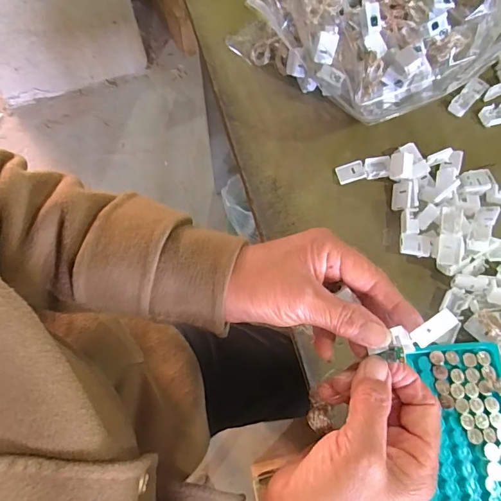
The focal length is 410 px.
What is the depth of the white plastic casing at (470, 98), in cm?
44.2
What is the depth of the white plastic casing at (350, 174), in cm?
40.6
